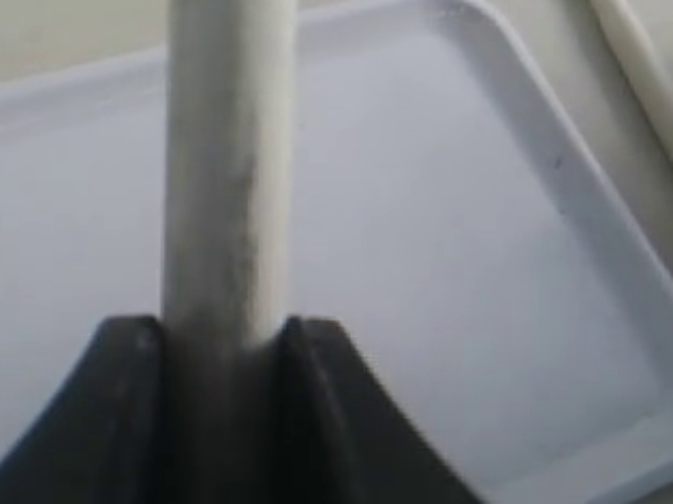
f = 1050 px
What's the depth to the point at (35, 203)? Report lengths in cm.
The camera is 33.6 cm from the point at (35, 203).
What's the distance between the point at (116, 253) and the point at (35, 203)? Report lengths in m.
Roughly 0.031 m.
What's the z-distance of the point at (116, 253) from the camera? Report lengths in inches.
I'd say 13.3 in.
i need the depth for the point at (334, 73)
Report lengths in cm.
About 39.2 cm.
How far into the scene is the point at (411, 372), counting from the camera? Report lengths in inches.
Depth: 13.8 in.
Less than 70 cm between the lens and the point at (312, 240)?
yes
